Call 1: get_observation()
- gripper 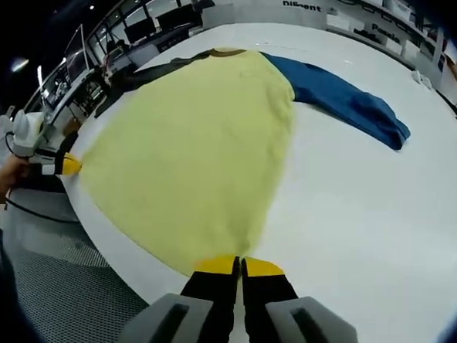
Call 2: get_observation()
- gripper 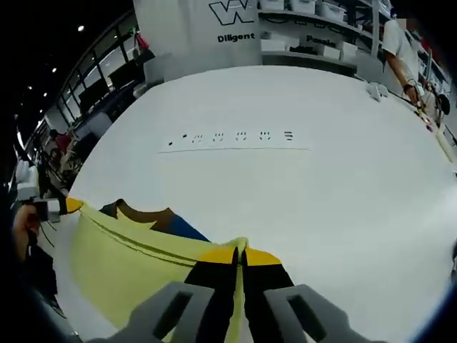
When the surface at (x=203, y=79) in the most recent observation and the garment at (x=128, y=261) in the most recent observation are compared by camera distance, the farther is the surface at (x=203, y=79) in the most recent observation.
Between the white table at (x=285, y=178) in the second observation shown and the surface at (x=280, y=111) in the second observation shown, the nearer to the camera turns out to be the white table at (x=285, y=178) in the second observation shown.
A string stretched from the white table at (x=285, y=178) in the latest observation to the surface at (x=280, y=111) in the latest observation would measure 18.2 cm.
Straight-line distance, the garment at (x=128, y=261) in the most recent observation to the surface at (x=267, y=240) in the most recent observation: 18.6 cm.
